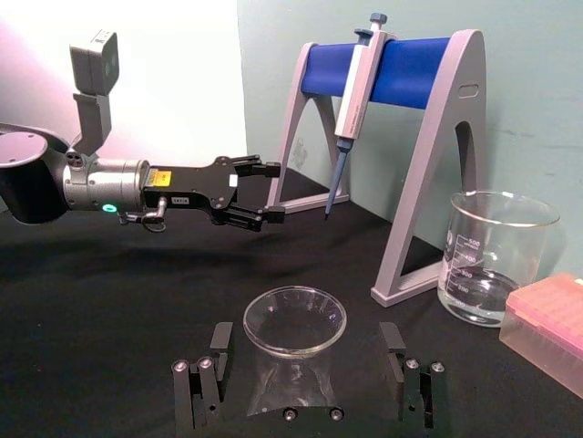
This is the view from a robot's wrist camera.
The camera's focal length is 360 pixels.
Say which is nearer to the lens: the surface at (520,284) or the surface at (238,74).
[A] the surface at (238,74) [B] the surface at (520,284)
[B]
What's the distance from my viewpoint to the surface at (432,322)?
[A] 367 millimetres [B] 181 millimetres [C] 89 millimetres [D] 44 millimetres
[A]
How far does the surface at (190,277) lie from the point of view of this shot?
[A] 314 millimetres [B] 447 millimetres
[B]
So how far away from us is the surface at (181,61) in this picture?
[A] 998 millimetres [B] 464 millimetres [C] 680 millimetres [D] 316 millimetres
[A]
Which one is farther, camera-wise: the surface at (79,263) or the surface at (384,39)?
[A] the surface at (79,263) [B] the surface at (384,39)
[A]
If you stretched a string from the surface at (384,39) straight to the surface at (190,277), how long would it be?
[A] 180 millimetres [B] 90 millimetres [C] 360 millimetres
[C]
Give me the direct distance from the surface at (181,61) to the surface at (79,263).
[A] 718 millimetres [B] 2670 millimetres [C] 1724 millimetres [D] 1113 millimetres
[A]
